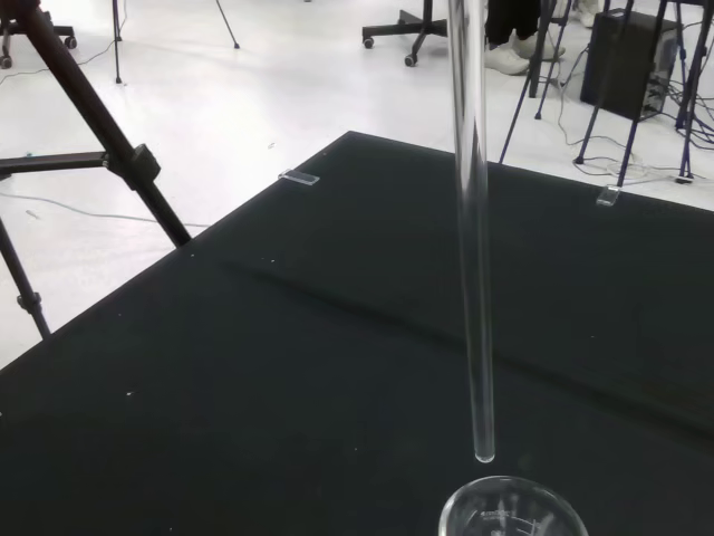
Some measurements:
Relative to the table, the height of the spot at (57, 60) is 7.1 inches.
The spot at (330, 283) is 0.0 inches above the table.
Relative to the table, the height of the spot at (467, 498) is 3.6 inches.
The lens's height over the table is 14.6 inches.
